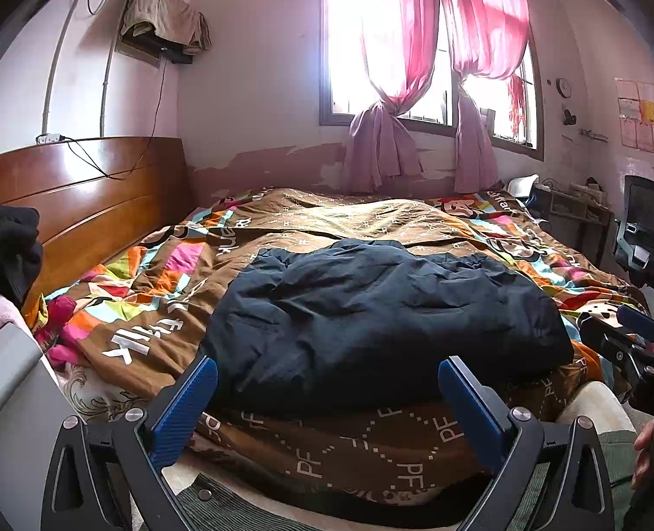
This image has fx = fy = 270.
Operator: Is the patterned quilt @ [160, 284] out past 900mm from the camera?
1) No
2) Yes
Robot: 1) No
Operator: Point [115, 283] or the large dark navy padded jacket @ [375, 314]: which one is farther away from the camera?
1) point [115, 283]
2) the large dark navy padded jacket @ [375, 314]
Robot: 1) point [115, 283]
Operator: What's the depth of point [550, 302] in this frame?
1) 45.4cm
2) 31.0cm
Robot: 2) 31.0cm
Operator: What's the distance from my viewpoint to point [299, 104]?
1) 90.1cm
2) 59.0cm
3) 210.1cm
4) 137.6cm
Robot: 4) 137.6cm
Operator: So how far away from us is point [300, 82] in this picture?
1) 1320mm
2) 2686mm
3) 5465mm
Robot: 1) 1320mm
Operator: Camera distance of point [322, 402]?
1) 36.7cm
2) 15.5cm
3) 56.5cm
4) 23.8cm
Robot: 4) 23.8cm
